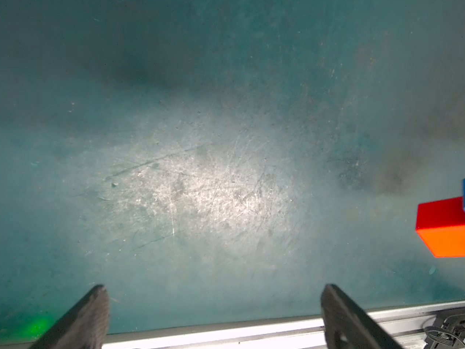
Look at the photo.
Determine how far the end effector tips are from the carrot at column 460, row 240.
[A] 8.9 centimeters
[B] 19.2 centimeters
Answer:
[B] 19.2 centimeters
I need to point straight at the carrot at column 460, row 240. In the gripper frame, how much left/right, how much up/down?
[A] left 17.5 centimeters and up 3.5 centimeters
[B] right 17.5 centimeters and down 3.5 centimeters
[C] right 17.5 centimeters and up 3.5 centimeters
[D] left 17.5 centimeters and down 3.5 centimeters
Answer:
[B] right 17.5 centimeters and down 3.5 centimeters
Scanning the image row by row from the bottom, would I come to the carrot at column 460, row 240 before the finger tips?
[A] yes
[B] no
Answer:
[B] no
